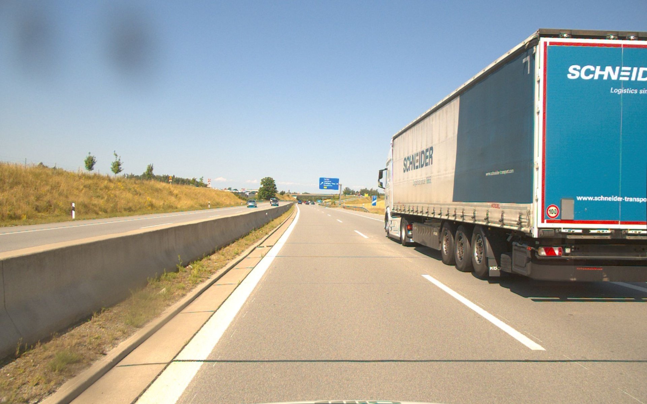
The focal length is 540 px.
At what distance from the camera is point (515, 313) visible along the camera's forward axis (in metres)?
7.53

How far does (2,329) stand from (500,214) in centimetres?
775

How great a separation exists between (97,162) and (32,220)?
1779 inches

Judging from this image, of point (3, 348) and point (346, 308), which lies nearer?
point (3, 348)

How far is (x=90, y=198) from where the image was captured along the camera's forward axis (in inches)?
1941

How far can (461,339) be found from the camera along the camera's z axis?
19.9 ft

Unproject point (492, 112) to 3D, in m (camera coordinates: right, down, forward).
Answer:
(3.08, -1.54, 10.25)

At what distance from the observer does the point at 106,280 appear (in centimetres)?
753

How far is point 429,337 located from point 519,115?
444 cm

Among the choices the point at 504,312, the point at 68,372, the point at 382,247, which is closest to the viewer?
the point at 68,372

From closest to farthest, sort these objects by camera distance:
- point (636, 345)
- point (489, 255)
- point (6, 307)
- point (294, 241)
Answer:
1. point (6, 307)
2. point (636, 345)
3. point (489, 255)
4. point (294, 241)

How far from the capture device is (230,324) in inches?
268

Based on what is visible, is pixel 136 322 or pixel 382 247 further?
pixel 382 247

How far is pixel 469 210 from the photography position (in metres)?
11.5

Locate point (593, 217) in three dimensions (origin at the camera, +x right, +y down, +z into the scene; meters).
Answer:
(3.42, 0.23, 7.01)

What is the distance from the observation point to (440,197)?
46.1 feet

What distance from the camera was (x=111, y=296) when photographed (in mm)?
7403

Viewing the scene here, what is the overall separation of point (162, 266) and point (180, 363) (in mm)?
5240

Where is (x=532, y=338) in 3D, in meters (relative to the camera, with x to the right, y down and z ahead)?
(2.33, 1.52, 6.22)

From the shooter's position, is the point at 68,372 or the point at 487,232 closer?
the point at 68,372

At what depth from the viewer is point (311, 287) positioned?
32.3 feet

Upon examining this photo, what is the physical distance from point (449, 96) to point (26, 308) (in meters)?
10.4

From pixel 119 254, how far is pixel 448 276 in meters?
6.47
